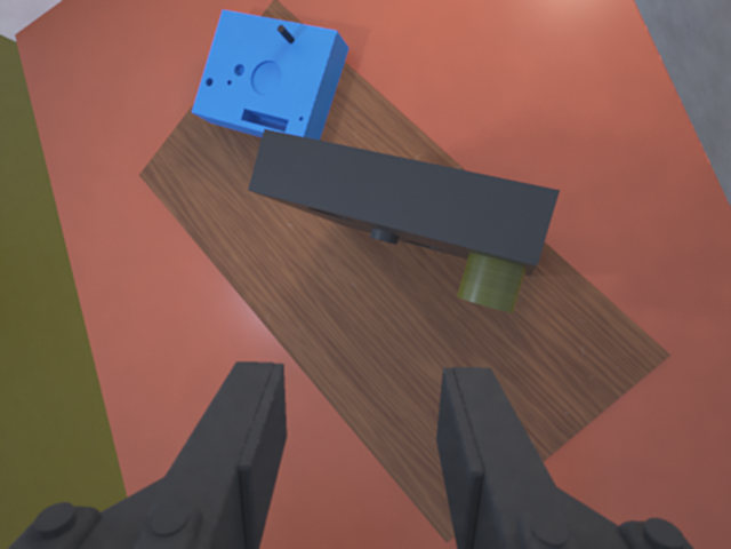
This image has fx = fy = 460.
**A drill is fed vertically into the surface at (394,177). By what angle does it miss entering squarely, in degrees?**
0

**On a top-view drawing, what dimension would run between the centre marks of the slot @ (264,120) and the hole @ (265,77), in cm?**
5

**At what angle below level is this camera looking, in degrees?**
71

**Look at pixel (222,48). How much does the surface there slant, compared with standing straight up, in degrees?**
90

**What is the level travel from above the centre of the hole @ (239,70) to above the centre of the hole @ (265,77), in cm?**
4

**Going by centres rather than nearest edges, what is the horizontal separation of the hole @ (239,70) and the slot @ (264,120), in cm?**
7

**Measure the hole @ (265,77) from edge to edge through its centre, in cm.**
4

